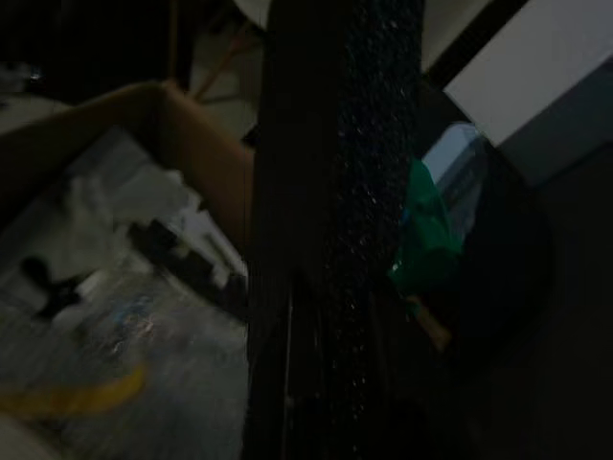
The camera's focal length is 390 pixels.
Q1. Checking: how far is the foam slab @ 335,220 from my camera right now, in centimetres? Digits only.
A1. 8.1

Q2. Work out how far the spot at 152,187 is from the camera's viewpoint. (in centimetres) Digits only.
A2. 41.2

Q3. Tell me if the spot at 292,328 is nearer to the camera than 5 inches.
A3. yes

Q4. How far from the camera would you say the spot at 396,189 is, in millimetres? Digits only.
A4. 86

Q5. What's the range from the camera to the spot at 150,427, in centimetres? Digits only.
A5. 21.4

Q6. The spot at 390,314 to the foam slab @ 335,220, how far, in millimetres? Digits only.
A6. 22

